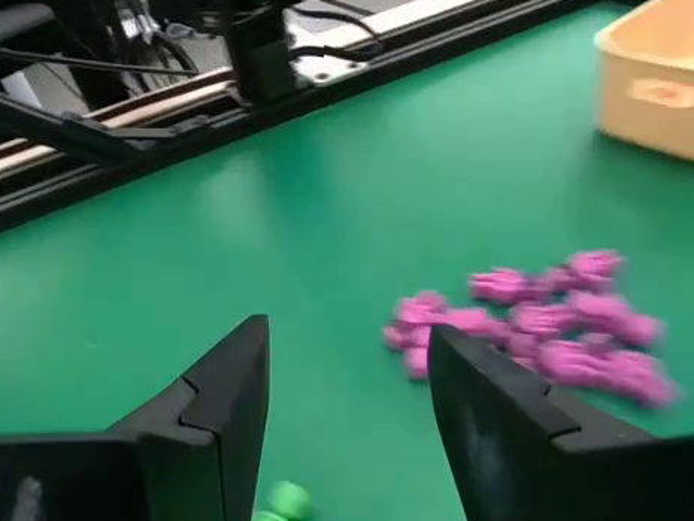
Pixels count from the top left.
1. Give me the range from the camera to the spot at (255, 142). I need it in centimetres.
40.6
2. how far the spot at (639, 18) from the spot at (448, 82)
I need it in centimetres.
14.5
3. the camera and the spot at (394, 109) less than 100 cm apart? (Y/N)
Y.
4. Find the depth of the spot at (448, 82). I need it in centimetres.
43.7
